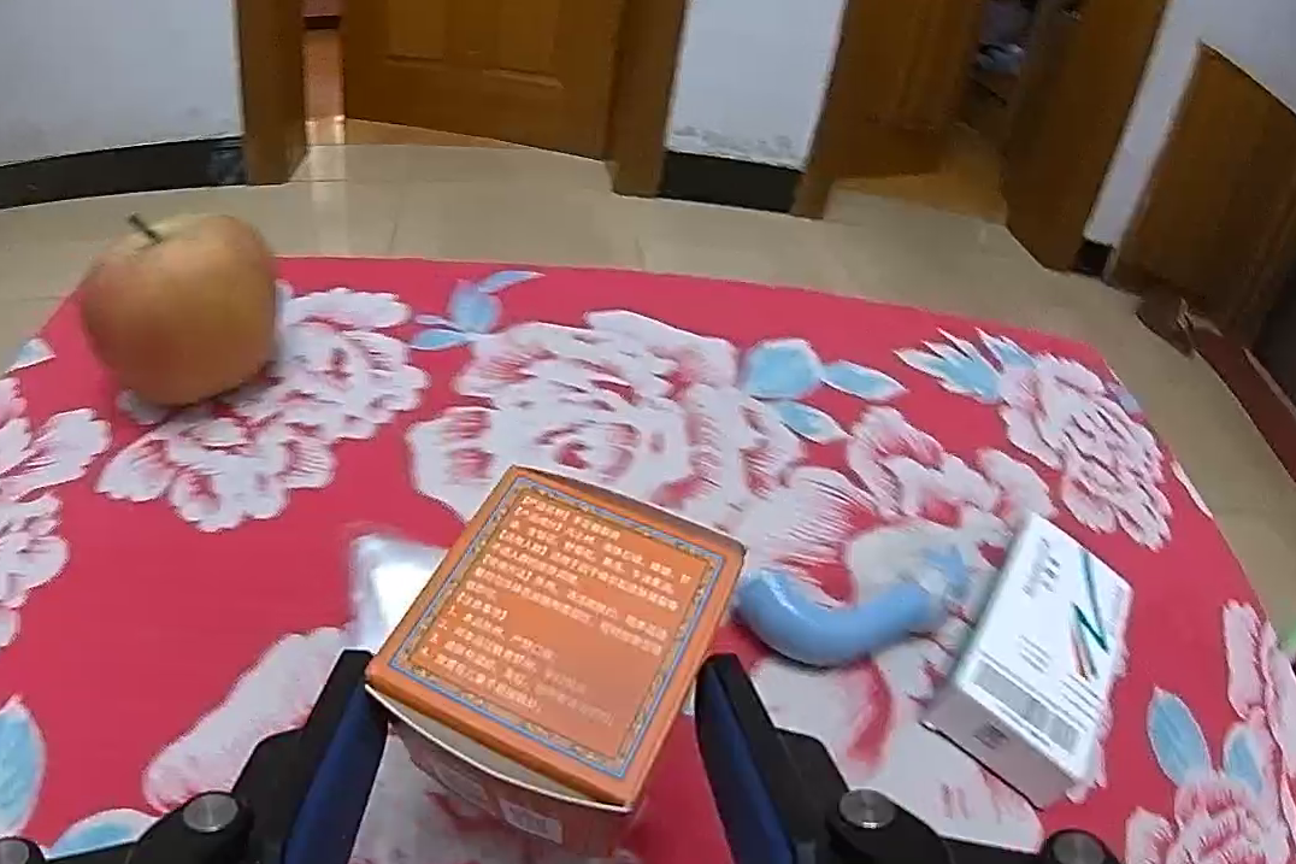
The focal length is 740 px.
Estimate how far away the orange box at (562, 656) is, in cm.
11.2
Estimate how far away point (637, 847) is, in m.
0.151
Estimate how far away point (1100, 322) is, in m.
1.604
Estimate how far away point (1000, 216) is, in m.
2.025
